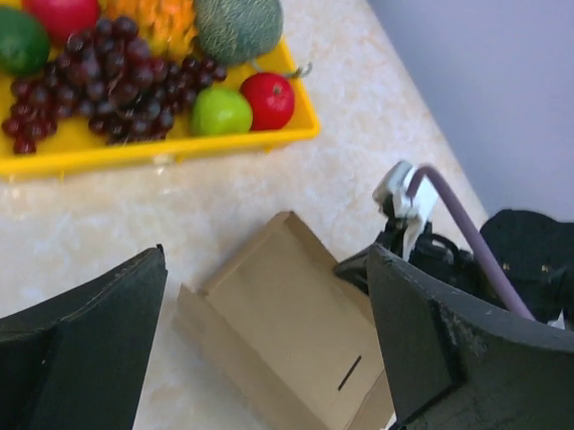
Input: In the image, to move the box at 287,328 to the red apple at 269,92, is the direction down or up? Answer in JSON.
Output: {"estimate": "up"}
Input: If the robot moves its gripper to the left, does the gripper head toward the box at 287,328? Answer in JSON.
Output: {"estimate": false}
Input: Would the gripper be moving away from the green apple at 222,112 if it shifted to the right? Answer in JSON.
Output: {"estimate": true}
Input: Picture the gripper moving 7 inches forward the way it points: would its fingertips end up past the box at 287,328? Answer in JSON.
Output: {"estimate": true}
